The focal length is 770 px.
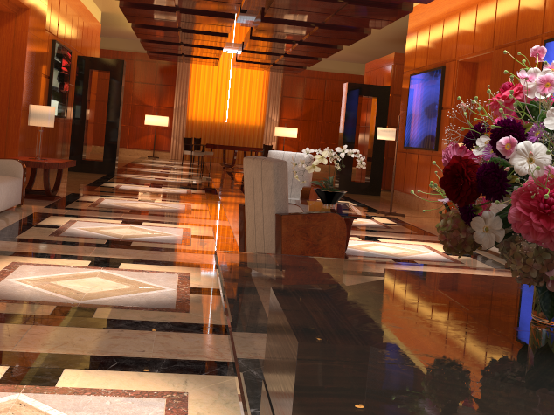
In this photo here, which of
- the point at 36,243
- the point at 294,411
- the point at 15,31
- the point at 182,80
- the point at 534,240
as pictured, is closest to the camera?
the point at 294,411

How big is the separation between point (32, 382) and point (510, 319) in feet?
7.41

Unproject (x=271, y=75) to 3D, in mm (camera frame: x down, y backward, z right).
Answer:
(-4870, -28350, -210)

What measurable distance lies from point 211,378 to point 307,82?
25674 mm

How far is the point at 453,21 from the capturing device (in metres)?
12.7

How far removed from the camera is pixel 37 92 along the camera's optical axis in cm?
1282

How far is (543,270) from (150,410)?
1.97 m

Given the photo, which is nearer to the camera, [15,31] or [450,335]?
[450,335]

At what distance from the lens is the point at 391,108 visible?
19348 mm

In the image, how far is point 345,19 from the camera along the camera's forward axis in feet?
43.7

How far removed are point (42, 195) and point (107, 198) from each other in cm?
105

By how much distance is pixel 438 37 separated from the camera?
533 inches

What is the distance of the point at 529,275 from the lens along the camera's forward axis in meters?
1.63

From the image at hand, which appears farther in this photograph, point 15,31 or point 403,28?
point 403,28

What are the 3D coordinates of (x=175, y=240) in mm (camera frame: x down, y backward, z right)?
(329, -7845, -1020)

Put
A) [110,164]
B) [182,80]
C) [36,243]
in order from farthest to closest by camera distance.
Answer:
[182,80], [110,164], [36,243]

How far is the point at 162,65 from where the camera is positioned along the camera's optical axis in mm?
28038

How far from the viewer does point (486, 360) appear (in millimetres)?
1442

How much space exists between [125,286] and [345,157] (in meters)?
12.3

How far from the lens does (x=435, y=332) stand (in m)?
1.63

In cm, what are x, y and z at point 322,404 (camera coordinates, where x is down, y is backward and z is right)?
(28, -113, 7)

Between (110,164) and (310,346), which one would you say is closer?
(310,346)

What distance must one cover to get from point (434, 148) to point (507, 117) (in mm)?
11661
